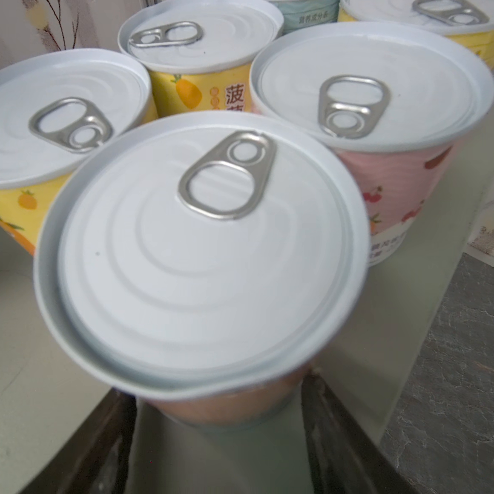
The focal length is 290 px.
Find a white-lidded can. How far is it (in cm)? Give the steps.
Position in the image: (199, 262)
Opposite edges: (107, 382), (298, 129)
Size in pixels = sqrt((298 - 107)^2 + (382 - 129)^2) = 317 px
Physical size ≈ 7.6 cm
Distance = focal length * physical size / size in pixels = 290 * 7.6 / 317 = 7.0 cm
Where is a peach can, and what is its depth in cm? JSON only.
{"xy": [12, 136], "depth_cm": 10.0}
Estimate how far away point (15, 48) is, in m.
0.554
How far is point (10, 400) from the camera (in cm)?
10.6
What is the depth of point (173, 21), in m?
0.146
